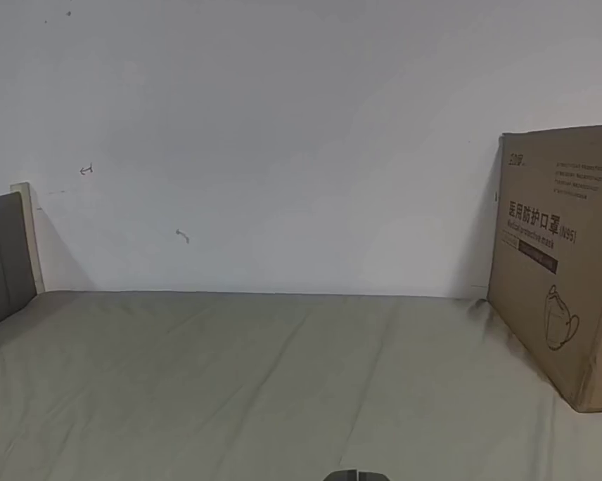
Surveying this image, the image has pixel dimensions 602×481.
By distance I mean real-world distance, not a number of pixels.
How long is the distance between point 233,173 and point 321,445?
83.0 cm

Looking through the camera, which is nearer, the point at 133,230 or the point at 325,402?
the point at 325,402

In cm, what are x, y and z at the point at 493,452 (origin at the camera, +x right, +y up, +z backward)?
(26.8, -29.4, -46.1)

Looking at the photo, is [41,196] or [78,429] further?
[41,196]

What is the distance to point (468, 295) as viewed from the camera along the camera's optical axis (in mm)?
1130

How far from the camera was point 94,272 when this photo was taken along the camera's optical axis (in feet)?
4.132

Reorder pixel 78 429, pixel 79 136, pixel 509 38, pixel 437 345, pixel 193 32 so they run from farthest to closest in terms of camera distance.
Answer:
1. pixel 79 136
2. pixel 193 32
3. pixel 509 38
4. pixel 437 345
5. pixel 78 429

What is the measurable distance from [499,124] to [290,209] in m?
0.648

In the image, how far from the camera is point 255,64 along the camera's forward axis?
107.7 cm

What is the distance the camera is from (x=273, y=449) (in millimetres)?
501

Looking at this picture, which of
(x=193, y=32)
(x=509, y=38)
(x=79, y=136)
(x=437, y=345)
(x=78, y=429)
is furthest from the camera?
(x=79, y=136)

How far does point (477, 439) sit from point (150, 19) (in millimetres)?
1348

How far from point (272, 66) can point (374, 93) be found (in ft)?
0.954

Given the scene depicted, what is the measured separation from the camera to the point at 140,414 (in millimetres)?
579

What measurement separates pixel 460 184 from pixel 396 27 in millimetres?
484

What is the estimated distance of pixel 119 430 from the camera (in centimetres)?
53.5

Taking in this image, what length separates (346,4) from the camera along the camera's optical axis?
101.0cm

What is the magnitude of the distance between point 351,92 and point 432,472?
3.106ft

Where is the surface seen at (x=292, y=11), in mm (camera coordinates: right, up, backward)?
(-41, 651, -1033)

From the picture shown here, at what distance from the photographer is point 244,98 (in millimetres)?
1099

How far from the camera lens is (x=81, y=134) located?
46.19 inches

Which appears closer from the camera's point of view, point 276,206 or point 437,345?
point 437,345

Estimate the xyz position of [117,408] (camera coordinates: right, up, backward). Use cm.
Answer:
(-31.8, -26.8, -59.4)
